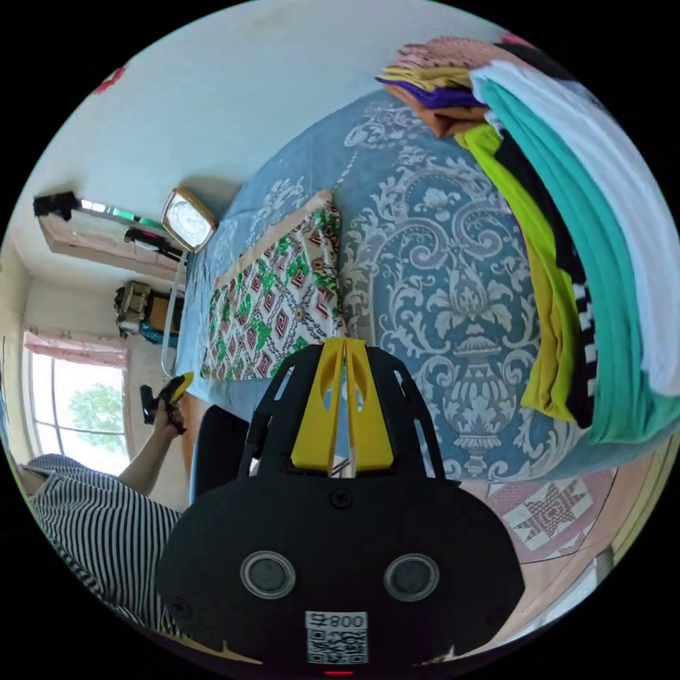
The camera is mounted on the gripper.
camera depth of the point at x=503, y=321 (mm) ... 184
the point at x=474, y=320 depth estimate (mm) ... 206
the point at x=501, y=252 z-depth (mm) ... 189
estimated depth of the point at x=230, y=443 (mm) ... 561
range the point at x=285, y=336 to the point at x=184, y=361 (mm) ... 1042
the point at x=270, y=180 depth (mm) ... 631
d(the point at x=270, y=180, the point at x=474, y=320) (mm) ... 910
